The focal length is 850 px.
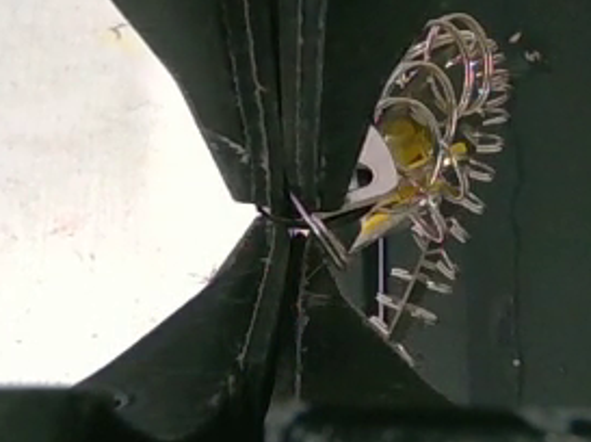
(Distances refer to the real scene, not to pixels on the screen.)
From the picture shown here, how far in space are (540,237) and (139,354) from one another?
1.162ft

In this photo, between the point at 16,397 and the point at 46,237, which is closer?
the point at 16,397

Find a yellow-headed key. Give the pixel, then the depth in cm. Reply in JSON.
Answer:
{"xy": [392, 213], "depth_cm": 17.2}

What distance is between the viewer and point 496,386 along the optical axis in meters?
0.406

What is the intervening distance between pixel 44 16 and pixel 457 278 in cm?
24.1

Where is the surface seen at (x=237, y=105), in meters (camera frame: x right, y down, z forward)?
(-0.007, -0.015, 0.108)

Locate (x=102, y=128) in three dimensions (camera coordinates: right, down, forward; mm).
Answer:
(-94, -45, 415)

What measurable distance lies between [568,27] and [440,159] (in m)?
0.293

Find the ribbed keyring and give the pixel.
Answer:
(449, 81)

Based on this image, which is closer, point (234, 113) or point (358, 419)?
point (358, 419)

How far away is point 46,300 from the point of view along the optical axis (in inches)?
15.87

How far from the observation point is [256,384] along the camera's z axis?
82mm

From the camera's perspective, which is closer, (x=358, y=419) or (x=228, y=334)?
(x=358, y=419)

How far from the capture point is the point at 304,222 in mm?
135

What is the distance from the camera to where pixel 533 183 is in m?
0.421

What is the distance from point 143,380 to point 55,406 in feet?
0.155

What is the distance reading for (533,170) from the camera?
1.382ft

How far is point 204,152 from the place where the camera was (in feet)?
1.369

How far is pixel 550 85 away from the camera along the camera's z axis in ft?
1.405
